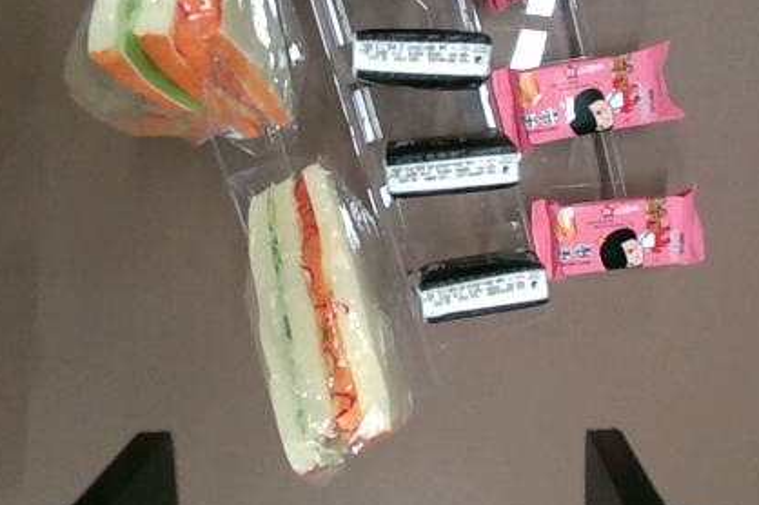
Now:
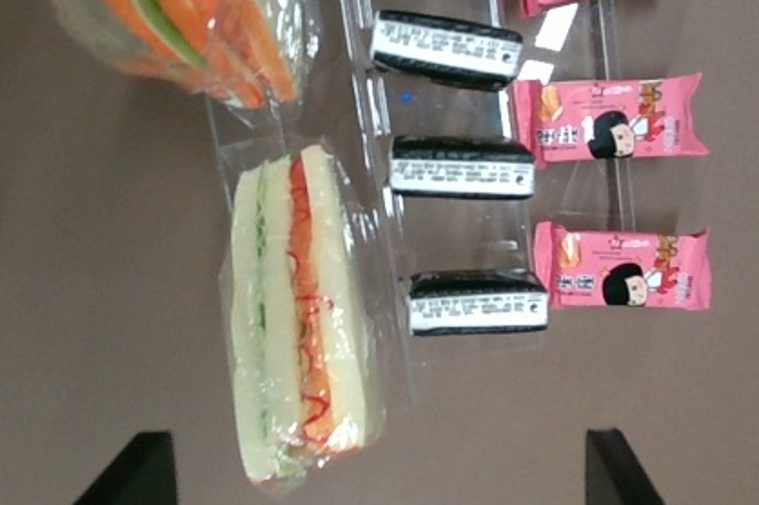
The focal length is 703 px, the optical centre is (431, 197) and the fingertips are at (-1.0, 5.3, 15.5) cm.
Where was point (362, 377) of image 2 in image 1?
[382, 370]
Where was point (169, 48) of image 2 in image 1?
[171, 101]
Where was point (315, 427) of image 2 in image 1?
[346, 419]
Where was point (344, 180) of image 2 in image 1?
[344, 192]
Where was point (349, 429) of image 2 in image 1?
[376, 417]
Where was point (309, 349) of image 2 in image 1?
[332, 351]
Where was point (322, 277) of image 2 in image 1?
[335, 284]
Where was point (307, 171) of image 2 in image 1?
[310, 189]
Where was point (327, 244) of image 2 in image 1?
[336, 254]
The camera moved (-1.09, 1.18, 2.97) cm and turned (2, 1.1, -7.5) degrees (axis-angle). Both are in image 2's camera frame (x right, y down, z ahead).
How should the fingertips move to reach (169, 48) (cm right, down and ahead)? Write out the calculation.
Match in image 1: (171, 101)
Lens distortion: small
With the camera's turn undone = (171, 101) rotated by (-2, -1.1, 7.5) degrees = (170, 91)
Shift in y = 91 - 48 = 43 px
Pixels from centre = 91 - 197 = -106 px
Depth = (focal length × move down - pixels from centre × move ahead) / shift = (703 × 1.18 - (-106) × 2.97) / 43 = (829.54 - (-314.82)) / 43 = 1144.36 / 43 = 26.6 cm
Right of the camera = (x - centre x) × depth / focal length = (169 - 431) × 26.6 / 703 = -9.9 cm
Down from the camera = (y - centre y) × depth / focal length = (48 - 197) × 26.6 / 703 = -5.6 cm
Offset = (right, down, depth) - fingertips = (-9.9, -5.6, 26.6) - (-1.0, 5.3, 15.5) = (-8.9, -10.9, 11.1) cm
Between the fingers? no
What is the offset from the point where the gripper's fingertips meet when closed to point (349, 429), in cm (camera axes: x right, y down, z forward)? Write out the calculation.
Match in image 1: (376, 417)
Lens distortion: small
With the camera's turn undone = (376, 417) rotated by (-2, -1.1, 7.5) degrees = (331, 435)
Shift in x = 331 - 349 = -18 px
Pixels from centre = 331 - 431 = -100 px
Depth = (focal length × move right - pixels from centre × move ahead) / shift = (703 × (-1.09) - (-100) × 2.97) / (-18) = (-766.27 - (-297)) / (-18) = -469.27 / (-18) = 26.1 cm
Right of the camera = (x - centre x) × depth / focal length = (349 - 431) × 26.1 / 703 = -3.0 cm
Down from the camera = (y - centre y) × depth / focal length = (429 - 197) × 26.1 / 703 = 8.6 cm
Offset = (right, down, depth) - fingertips = (-3.0, 8.6, 26.1) - (-1.0, 5.3, 15.5) = (-2.0, 3.3, 10.6) cm
Between the fingers? no
